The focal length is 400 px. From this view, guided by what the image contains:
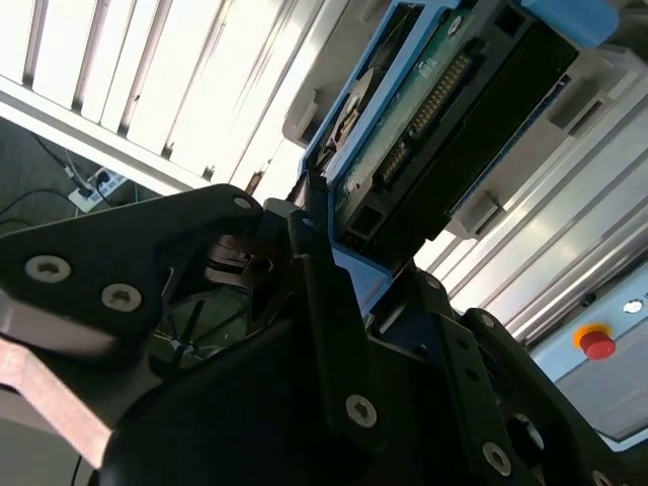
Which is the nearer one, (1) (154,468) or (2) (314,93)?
(1) (154,468)

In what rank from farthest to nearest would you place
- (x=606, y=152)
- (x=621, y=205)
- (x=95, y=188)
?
(x=95, y=188) → (x=621, y=205) → (x=606, y=152)

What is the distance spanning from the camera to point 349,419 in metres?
0.062

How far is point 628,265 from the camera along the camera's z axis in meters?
0.399

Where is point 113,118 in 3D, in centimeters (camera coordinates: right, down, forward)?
(-18.0, -10.6, 34.4)

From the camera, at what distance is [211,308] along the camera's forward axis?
1.461 metres

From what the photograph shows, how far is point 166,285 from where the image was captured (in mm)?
90

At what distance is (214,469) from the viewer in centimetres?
5.4

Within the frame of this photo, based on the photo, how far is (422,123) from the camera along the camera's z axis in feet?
0.369

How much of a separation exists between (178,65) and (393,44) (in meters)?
0.212

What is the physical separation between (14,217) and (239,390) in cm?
166.5

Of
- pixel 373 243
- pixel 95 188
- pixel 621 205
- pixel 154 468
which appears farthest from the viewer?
pixel 95 188

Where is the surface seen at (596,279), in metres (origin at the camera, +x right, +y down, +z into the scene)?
(0.289, 0.041, 0.417)

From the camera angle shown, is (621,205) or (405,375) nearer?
(405,375)

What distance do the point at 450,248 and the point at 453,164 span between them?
1.004 ft

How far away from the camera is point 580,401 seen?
473 millimetres

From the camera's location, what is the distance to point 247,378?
2.70 inches

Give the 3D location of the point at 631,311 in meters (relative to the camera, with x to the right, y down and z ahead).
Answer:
(0.306, 0.069, 0.393)

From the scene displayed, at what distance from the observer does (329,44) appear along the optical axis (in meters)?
0.304

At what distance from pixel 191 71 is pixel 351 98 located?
0.186m

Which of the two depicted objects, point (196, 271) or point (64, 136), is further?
point (64, 136)

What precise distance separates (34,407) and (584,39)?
5.45 inches

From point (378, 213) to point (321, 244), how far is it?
2.5cm
